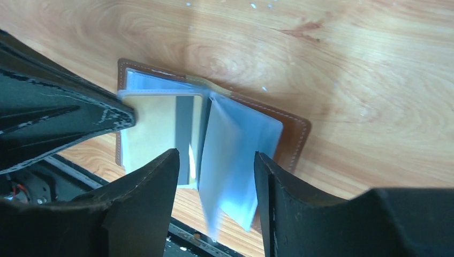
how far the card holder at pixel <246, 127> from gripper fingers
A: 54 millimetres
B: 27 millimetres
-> B: 27 millimetres
